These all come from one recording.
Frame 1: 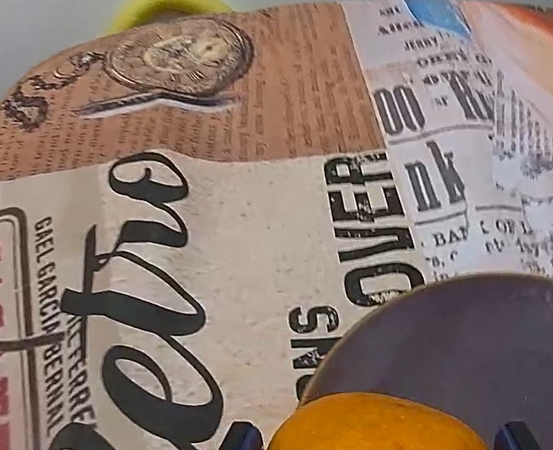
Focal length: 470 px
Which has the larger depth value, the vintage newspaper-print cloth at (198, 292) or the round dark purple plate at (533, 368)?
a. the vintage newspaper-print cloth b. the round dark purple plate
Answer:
a
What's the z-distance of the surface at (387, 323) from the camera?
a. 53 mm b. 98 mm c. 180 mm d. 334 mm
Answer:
c
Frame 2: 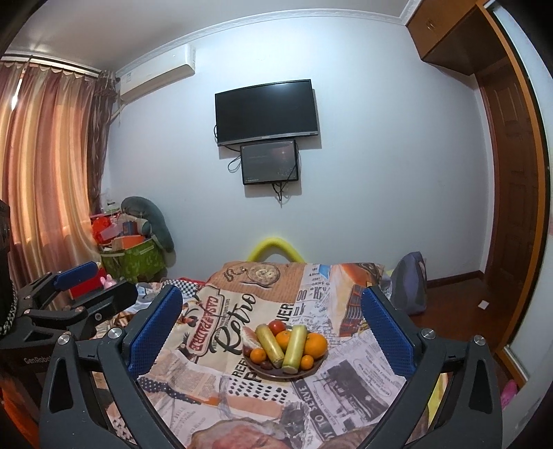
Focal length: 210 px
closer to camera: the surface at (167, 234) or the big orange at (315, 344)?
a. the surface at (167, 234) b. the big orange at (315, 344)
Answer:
b
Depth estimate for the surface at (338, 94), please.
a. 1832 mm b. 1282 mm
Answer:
b
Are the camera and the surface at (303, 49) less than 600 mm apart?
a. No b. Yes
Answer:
a
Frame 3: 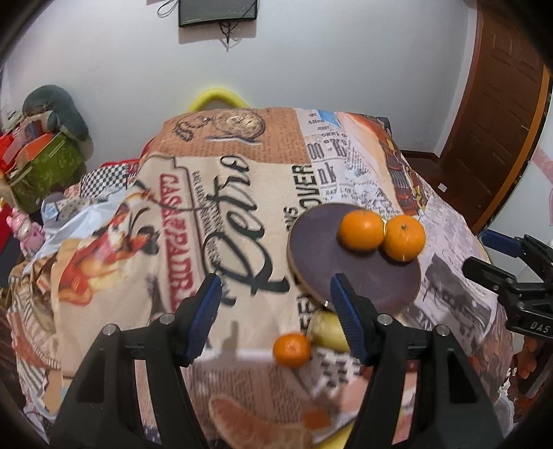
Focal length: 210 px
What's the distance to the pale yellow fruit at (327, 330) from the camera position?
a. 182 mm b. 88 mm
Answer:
a
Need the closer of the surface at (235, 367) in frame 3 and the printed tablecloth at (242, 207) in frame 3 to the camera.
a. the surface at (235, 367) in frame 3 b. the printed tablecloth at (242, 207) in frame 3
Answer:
a
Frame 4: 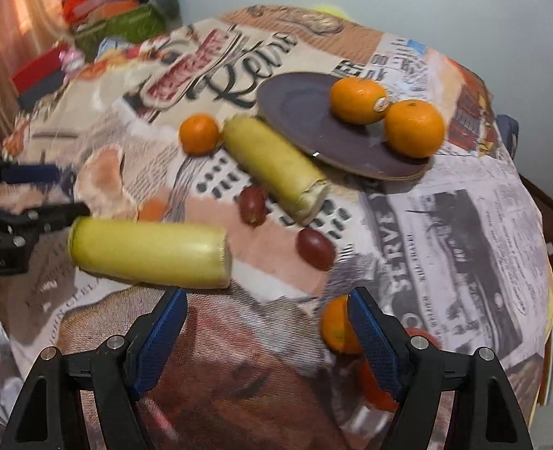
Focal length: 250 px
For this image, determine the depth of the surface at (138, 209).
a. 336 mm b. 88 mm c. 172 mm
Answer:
c
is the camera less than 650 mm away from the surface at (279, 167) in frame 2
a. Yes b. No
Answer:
b
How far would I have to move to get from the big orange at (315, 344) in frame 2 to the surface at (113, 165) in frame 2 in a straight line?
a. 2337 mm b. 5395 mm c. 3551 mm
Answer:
a
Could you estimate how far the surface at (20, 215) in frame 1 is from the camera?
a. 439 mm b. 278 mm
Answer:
b
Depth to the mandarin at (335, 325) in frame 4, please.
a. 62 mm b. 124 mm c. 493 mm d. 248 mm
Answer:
b
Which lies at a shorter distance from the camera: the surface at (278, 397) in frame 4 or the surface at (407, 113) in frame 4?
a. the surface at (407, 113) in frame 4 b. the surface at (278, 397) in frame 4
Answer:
b
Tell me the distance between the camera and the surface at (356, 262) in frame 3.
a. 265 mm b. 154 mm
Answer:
a
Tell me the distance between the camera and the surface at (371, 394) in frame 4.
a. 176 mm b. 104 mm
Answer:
b
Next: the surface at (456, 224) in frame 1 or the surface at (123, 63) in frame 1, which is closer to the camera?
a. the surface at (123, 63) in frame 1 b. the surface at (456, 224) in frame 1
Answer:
b
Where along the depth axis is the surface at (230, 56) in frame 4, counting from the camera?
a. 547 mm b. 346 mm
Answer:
b
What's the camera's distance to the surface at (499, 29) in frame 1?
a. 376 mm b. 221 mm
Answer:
a
